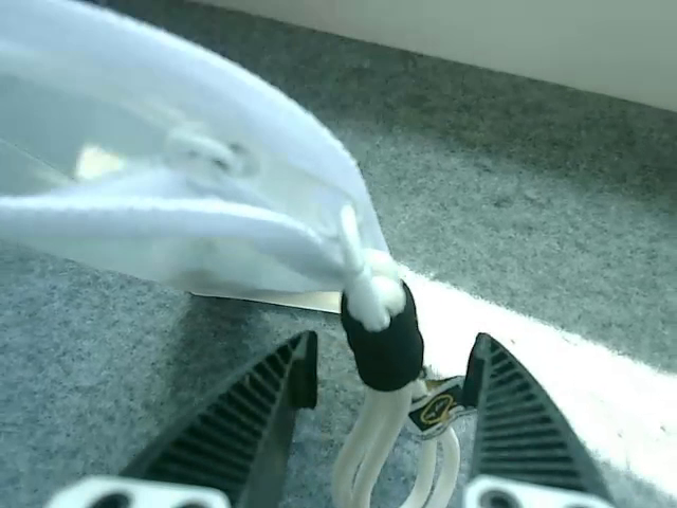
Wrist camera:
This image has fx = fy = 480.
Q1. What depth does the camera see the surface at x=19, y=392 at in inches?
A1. 9.9 inches.

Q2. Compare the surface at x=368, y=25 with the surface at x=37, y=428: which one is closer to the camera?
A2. The surface at x=37, y=428.

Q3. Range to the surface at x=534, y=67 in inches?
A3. 14.8 inches.

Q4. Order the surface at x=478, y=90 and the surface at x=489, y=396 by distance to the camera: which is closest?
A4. The surface at x=489, y=396.

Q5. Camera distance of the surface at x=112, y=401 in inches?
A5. 9.6 inches.

